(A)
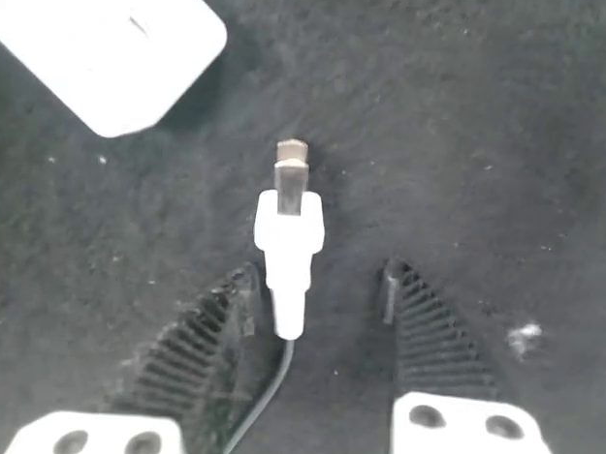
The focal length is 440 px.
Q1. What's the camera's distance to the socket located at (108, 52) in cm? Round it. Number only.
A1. 9

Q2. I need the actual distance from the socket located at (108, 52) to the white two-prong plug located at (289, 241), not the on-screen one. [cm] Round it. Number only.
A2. 6

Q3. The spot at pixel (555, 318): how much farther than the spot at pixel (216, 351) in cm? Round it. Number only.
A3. 4

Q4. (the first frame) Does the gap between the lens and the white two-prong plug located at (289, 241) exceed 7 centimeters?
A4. Yes

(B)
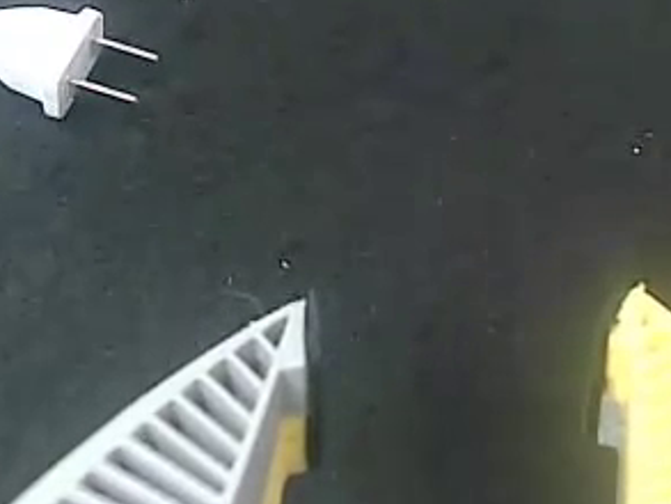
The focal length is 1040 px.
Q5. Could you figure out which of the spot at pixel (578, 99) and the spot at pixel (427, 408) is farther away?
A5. spot at pixel (578, 99)

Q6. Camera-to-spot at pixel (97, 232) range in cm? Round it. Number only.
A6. 22

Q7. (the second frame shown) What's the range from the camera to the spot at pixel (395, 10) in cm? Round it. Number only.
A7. 26

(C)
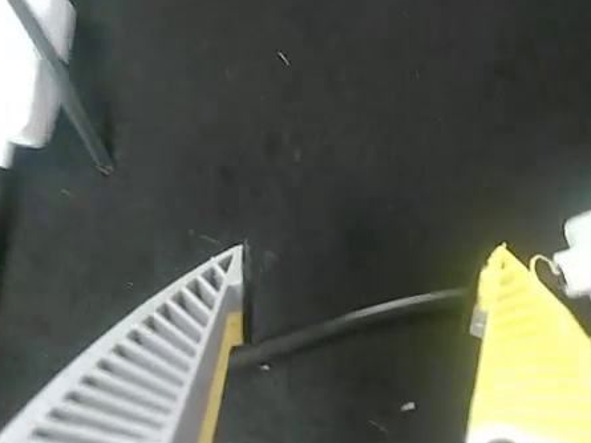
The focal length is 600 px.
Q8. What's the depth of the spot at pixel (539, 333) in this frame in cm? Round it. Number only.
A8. 10

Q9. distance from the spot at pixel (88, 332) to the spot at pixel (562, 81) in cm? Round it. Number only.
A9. 16

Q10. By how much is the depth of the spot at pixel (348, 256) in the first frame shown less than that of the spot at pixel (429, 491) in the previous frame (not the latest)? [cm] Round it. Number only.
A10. 7

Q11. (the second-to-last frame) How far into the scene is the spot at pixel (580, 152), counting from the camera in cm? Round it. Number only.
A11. 24

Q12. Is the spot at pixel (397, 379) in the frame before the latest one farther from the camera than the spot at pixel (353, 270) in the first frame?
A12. Yes

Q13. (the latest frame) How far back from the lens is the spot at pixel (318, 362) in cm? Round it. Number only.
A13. 17

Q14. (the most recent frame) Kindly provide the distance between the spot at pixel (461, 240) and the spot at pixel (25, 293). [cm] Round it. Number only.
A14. 12

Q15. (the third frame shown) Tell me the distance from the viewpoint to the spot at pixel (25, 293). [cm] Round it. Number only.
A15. 17

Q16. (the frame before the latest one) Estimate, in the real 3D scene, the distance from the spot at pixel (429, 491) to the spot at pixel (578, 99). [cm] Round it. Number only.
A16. 10

